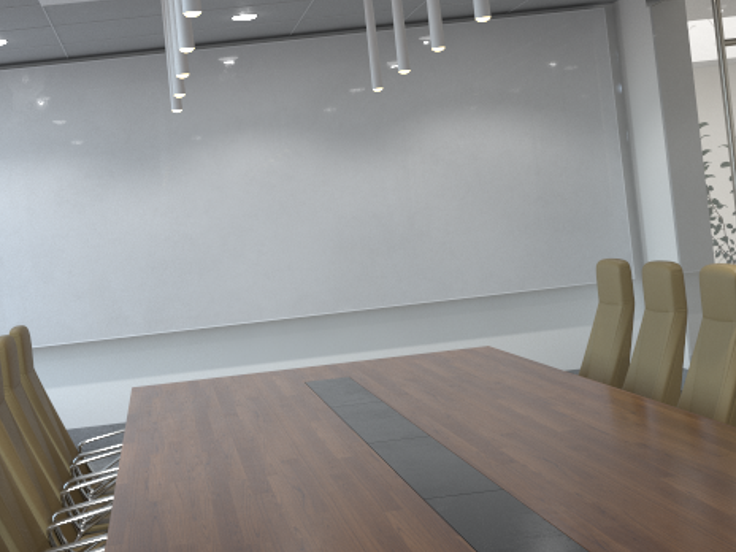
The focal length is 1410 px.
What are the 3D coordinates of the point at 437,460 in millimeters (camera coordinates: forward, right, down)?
(5244, 248, 676)

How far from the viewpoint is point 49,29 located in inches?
415

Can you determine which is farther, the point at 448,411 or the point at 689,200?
the point at 689,200

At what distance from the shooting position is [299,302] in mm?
12553

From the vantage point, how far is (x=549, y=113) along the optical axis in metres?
12.8

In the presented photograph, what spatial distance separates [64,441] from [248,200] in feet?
15.6

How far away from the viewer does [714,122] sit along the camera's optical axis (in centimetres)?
1110

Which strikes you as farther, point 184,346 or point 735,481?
point 184,346

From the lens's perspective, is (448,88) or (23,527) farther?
(448,88)

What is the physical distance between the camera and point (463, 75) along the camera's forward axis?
12.7 metres

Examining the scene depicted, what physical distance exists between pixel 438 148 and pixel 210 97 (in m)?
2.10

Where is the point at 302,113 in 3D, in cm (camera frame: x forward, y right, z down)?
(1251, -59, -145)

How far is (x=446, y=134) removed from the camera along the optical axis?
12.7 meters

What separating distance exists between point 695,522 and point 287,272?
877cm

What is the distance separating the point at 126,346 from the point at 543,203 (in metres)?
3.97

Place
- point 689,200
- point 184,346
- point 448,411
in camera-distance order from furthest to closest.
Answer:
point 184,346 > point 689,200 > point 448,411

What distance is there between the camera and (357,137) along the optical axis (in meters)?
12.6

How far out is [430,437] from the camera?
19.0 feet

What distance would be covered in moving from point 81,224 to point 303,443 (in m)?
6.79

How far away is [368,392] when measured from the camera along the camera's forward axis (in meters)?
7.42

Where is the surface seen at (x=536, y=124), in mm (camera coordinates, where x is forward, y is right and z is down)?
(12831, 1511, -1369)

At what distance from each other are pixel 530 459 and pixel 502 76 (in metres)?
8.07

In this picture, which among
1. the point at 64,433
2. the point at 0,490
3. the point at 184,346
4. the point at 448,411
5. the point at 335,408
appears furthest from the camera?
the point at 184,346
